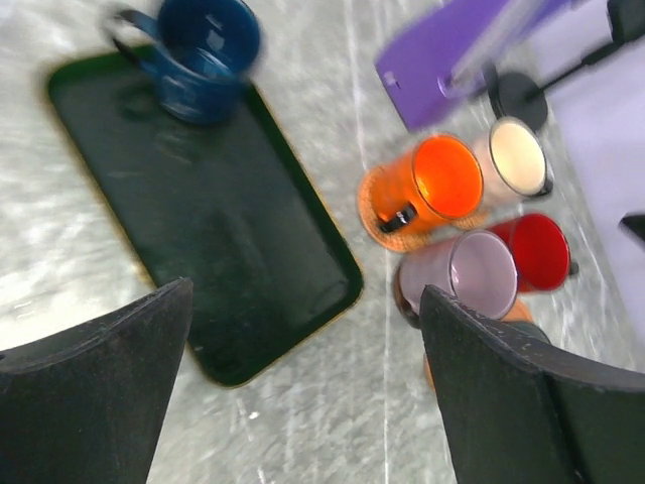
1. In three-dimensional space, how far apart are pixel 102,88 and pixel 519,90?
54.9 centimetres
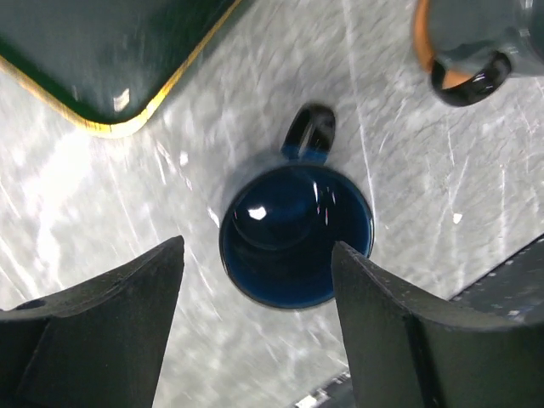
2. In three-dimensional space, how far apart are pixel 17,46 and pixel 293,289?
23.3 centimetres
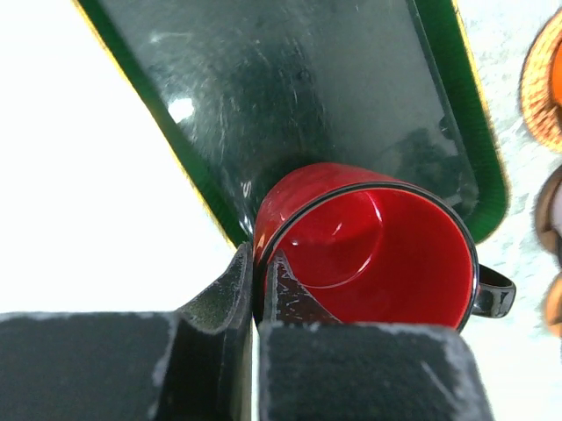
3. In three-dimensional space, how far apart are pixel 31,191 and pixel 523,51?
33.0 centimetres
